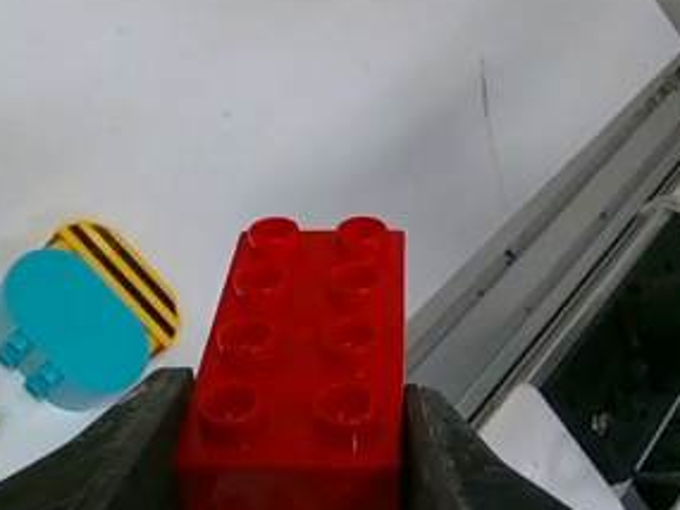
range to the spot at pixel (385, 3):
54.8 cm
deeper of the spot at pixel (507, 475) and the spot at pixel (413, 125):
The spot at pixel (413, 125)
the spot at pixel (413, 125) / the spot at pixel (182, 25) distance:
14.1 cm
